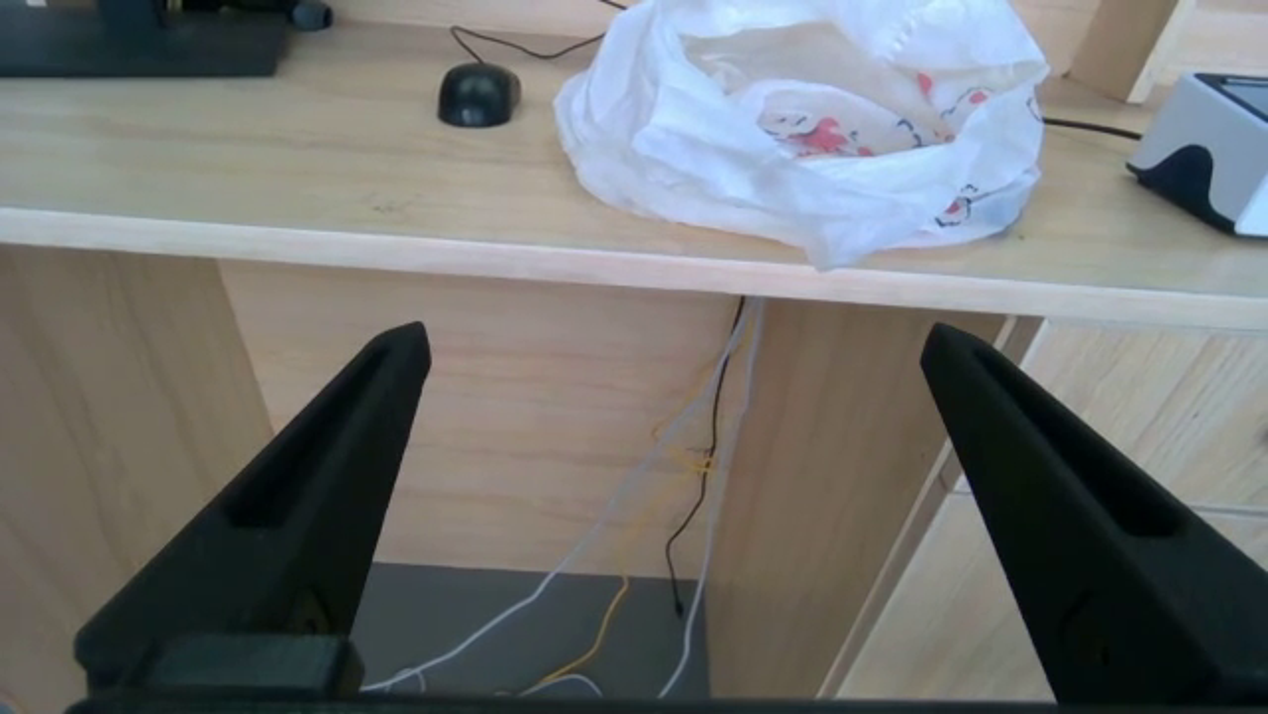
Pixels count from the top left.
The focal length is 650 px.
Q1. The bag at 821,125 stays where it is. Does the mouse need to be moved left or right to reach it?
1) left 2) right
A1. 2

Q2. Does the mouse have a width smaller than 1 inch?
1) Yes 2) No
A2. 2

